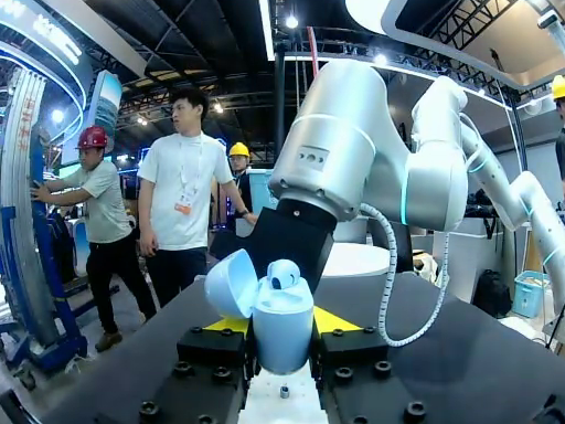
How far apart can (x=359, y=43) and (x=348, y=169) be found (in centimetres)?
376.8

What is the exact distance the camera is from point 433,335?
286 mm

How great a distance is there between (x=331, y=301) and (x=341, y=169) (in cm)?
37.6

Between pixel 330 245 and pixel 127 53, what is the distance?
424.5 cm

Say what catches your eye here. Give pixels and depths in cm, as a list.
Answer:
- seated earbud (285,273): 10.1 cm

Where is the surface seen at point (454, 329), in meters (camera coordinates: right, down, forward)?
(0.301, 0.202, 0.284)

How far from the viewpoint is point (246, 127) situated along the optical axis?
6.191 meters

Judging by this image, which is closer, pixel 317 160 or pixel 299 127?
pixel 317 160

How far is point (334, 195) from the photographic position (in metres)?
0.190

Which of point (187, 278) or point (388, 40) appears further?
point (388, 40)

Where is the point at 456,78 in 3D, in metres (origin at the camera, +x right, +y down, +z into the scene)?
(3.008, -2.353, 2.685)

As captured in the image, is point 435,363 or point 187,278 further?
point 187,278

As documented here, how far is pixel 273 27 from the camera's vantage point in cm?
252.0

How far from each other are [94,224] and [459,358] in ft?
5.802

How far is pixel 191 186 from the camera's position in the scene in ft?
3.557

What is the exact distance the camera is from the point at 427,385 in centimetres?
17.6

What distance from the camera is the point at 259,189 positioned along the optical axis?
1552 mm

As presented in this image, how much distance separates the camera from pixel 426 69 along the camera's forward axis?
9.016ft
